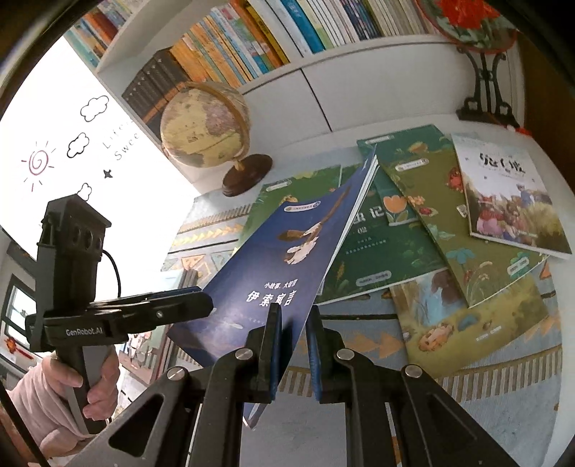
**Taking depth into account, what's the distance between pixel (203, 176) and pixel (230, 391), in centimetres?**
about 70.2 cm

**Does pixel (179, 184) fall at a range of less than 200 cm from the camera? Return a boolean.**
true

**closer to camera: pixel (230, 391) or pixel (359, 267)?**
pixel (230, 391)

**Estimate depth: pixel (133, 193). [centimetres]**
about 139.8 cm

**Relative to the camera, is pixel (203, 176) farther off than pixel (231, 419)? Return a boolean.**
true

